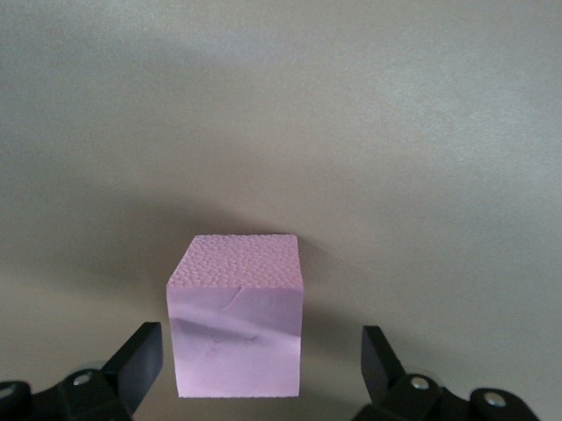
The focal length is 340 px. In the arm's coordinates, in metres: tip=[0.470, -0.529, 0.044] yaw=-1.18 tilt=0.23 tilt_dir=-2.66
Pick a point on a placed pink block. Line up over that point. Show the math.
Placed pink block: pixel (234, 289)
Where the gripper would land: (262, 342)
Offset right in the picture ≈ -0.010 m
Offset up in the picture ≈ 0.036 m
Picture right, in the arm's axes = (cos(yaw), sin(yaw)) = (cos(-1.18), sin(-1.18)) = (0.381, -0.925)
Picture up, in the arm's axes = (-sin(yaw), cos(yaw)) = (0.925, 0.381)
Move = offset right × picture right + offset up × picture up = -0.010 × (0.381, -0.925) + 0.036 × (0.925, 0.381) = (0.029, 0.023) m
Goal = tip + move = (0.470, -0.529) + (0.029, 0.023) = (0.499, -0.506) m
Length of the move = √(0.029² + 0.023²) = 0.037 m
Lined up to begin with (within 0.02 m)? 0.037 ≥ 0.02, so no
